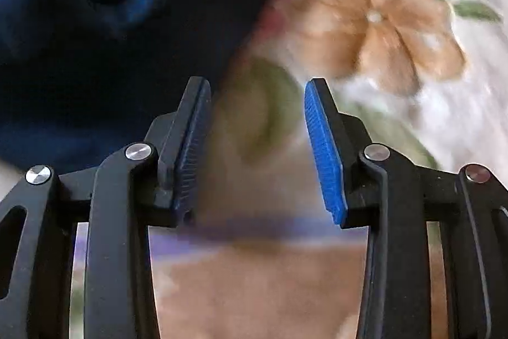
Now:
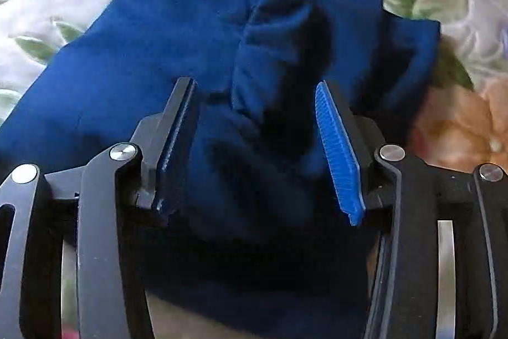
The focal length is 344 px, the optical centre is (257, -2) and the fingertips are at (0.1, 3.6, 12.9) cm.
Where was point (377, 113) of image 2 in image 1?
out of view
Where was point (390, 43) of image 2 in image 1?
out of view
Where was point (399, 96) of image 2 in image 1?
out of view
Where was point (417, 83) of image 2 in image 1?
out of view
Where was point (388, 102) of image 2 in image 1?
out of view
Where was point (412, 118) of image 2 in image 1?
out of view
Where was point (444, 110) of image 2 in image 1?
out of view
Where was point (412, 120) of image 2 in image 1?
[268, 1]
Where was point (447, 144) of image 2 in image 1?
[311, 18]
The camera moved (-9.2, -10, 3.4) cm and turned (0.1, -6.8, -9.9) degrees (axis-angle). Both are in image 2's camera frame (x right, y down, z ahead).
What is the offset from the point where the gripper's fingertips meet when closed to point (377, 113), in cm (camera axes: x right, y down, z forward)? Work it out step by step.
Same point in image 1: out of view, so can't triangulate
Depth: about 24.3 cm
Right of the camera: about 9.2 cm
Down from the camera: about 8.8 cm
From the fingertips = (right, down, depth) - fingertips = (9.2, 8.8, 24.3) - (0.1, 3.6, 12.9) = (9.1, 5.2, 11.4) cm
Is that point where the fingertips would close? no
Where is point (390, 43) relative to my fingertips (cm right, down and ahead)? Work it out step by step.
Same point in image 1: out of view, so can't triangulate
Depth: about 29.3 cm
Right of the camera: about 12.0 cm
Down from the camera: about 4.1 cm
From the fingertips = (right, down, depth) - fingertips = (12.0, 4.1, 29.3) - (0.1, 3.6, 12.9) = (11.9, 0.5, 16.4) cm
Is that point where the fingertips would close? no
